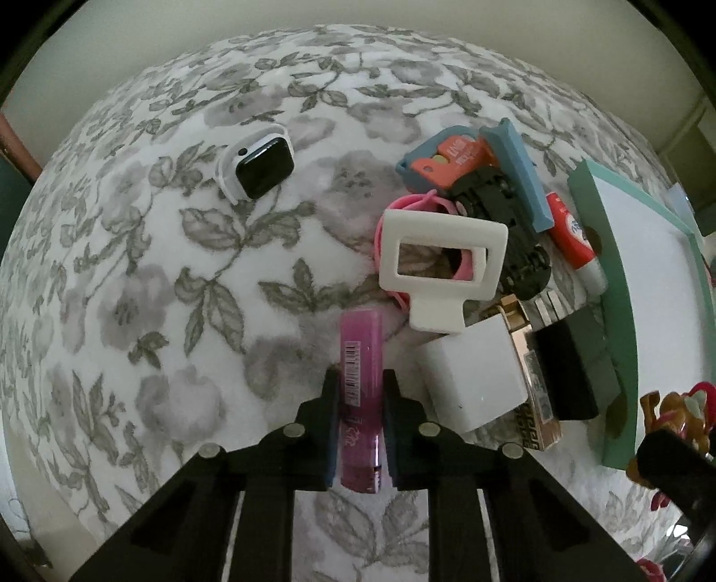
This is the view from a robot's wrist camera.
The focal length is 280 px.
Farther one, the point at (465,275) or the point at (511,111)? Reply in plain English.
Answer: It's the point at (511,111).
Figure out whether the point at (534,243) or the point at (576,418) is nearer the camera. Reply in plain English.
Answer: Should be the point at (576,418).
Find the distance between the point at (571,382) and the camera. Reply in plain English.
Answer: Around 94 mm.
